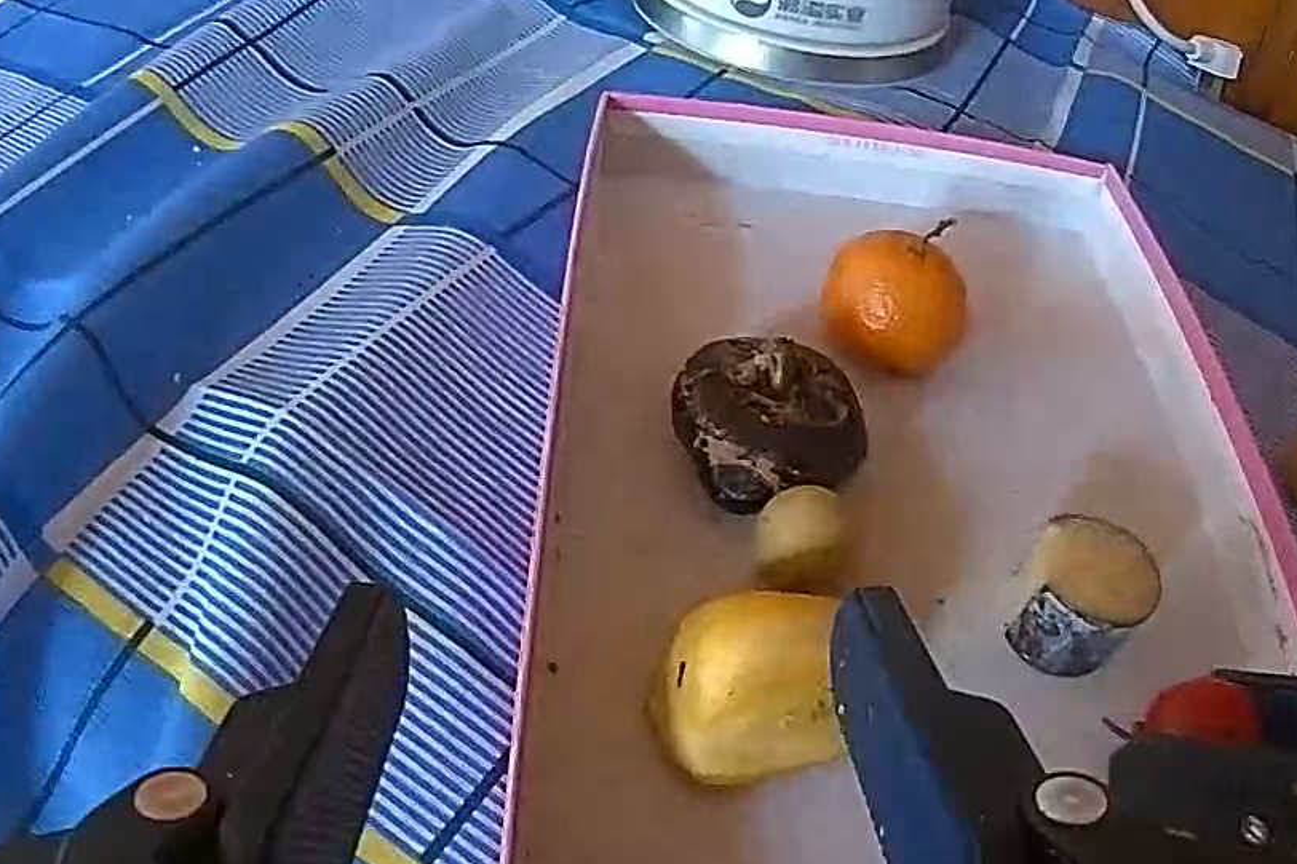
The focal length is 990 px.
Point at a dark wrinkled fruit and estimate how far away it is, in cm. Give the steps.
Pixel: (769, 412)
Edge pixels: (681, 444), (853, 389)
Apparent span = sqrt((853 - 681)**2 + (444 - 389)**2) = 181 px
Real span ~ 4.5 cm
Distance = focal length * real span / apparent span = 990 * 4.5 / 181 = 24.6 cm
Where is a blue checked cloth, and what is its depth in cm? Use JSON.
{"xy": [85, 203], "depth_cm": 29.8}
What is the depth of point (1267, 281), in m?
0.341
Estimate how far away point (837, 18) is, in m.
0.386
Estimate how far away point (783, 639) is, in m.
0.180
